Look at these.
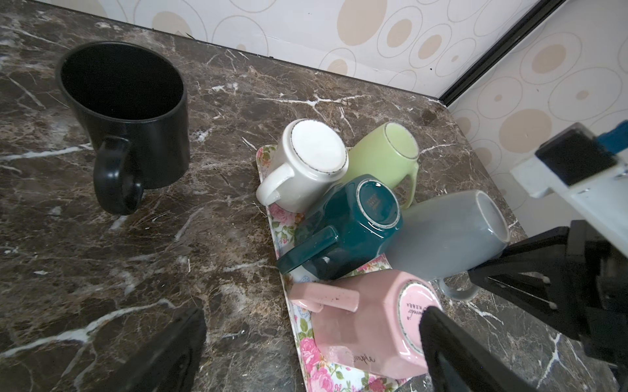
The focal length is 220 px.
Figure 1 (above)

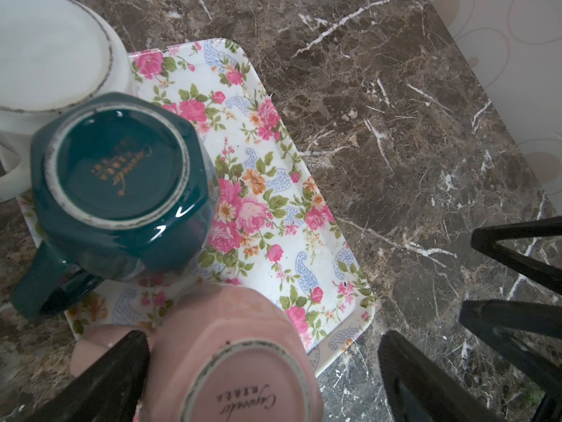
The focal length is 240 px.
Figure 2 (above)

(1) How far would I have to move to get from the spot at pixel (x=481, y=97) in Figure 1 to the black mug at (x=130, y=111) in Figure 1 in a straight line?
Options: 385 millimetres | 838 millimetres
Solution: 838 millimetres
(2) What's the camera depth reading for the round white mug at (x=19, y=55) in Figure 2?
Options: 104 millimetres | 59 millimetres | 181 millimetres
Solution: 104 millimetres
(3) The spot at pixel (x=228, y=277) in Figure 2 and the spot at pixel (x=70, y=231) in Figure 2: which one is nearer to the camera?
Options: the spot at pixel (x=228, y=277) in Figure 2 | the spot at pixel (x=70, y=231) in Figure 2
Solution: the spot at pixel (x=70, y=231) in Figure 2
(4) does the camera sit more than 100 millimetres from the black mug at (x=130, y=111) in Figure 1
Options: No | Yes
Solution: Yes
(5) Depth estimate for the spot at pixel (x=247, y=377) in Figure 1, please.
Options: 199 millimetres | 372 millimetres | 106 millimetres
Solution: 199 millimetres
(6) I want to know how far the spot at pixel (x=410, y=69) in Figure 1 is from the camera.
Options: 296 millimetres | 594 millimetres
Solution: 594 millimetres
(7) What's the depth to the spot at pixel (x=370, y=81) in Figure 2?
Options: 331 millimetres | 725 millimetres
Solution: 331 millimetres
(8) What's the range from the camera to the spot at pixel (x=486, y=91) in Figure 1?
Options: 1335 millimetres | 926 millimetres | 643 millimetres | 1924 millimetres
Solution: 643 millimetres
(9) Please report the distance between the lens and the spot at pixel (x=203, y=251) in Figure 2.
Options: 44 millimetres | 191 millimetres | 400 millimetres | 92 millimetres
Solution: 191 millimetres
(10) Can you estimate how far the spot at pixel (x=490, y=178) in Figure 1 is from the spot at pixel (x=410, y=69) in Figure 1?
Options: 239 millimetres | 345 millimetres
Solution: 345 millimetres
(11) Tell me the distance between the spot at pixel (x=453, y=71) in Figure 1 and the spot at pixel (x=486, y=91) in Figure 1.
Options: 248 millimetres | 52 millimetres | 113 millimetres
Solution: 113 millimetres
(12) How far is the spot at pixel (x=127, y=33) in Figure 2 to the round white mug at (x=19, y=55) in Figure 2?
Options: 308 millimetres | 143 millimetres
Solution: 143 millimetres
